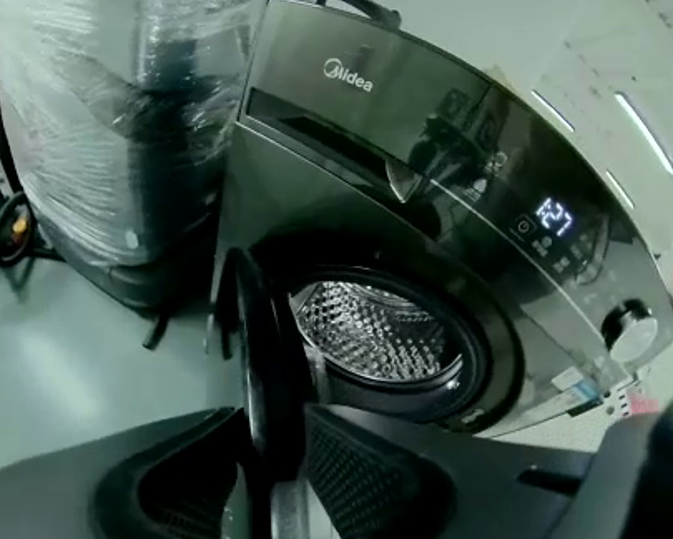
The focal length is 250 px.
the point at 117,250 depth estimate: 47.7 cm
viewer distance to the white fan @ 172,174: no white fan in this image
camera-to-point at 40,375 distance: 38.6 cm
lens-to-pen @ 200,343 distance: not in this picture
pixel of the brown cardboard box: not in frame
measured depth of the washing machine @ 444,168: 20.8 cm
